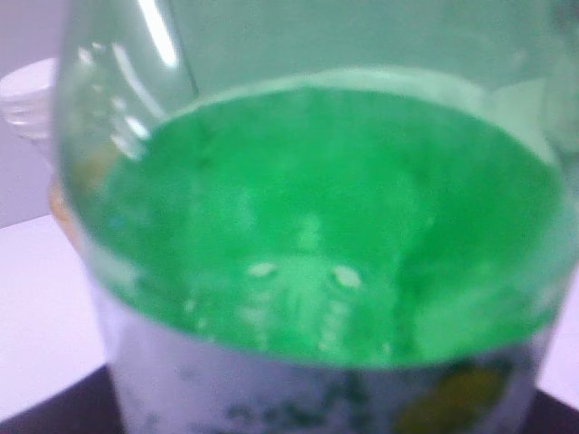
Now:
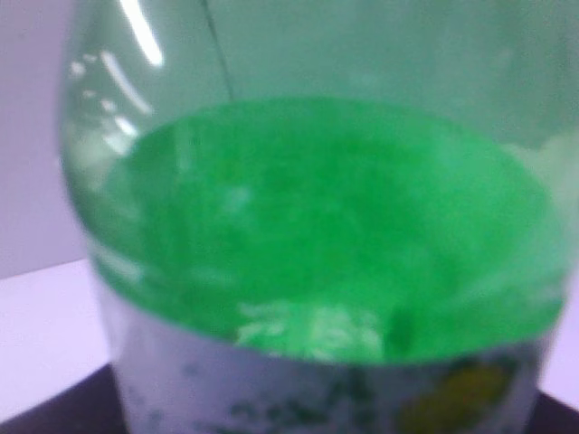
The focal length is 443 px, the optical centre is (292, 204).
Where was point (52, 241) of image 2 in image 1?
[19, 205]
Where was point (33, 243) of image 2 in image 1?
out of view
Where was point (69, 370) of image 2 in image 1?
[56, 327]
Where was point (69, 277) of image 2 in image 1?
[42, 238]
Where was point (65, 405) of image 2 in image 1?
on the gripper
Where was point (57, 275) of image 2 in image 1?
[29, 238]
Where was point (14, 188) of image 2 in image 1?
out of view
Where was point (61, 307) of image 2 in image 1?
[39, 269]
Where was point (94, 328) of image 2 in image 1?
[77, 285]
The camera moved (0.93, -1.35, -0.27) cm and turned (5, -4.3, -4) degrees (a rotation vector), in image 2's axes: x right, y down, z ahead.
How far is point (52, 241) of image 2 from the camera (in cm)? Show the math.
Match in image 1: (19, 205)
Lens distortion: small
Corrected for the turn = (19, 205) rotated by (-5, 4.3, 4) degrees = (62, 226)
Disparity in y = 226 − 241 = -15 px
Pixels from centre = 226 − 204 = 22 px
Depth = (focal length × move down − pixels from centre × move ahead) / disparity = (443 × (-1.35) − 22 × (-0.27)) / (-15) = (-598.05 − (-5.94)) / (-15) = -592.11 / (-15) = 39.5 cm
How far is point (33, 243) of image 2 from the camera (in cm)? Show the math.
Match in image 1: out of view, so can't triangulate
Depth by eye ≈ 38.8 cm
